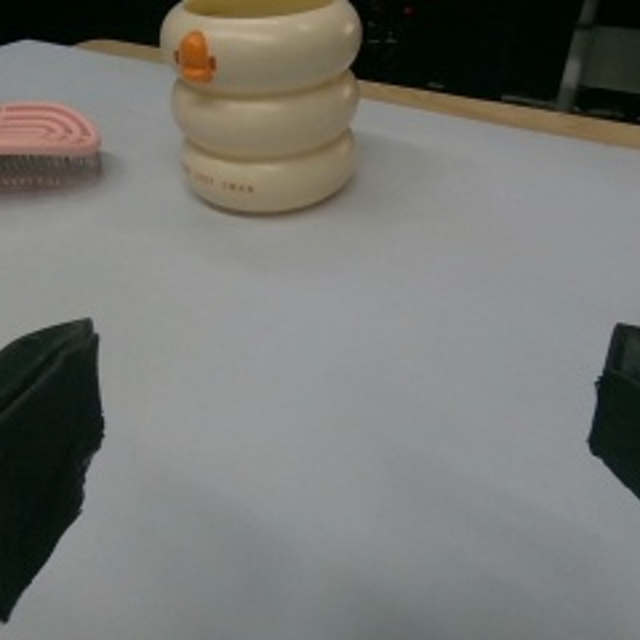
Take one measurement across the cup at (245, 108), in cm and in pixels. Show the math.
Physical span: about 9.3 cm
Opposite edges: (174, 108), (356, 108)
Apparent span = 356 - 174 = 182 px
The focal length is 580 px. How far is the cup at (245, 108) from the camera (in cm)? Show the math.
Distance from the camera = focal length * physical span / apparent span = 580 * 9.3 / 182 = 29.6 cm
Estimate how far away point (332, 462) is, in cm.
19.3
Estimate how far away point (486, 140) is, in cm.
38.8
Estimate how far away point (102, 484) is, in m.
0.190
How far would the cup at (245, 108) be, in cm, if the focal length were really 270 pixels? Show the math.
Distance from the camera = focal length * physical span / apparent span = 270 * 9.3 / 182 = 13.8 cm
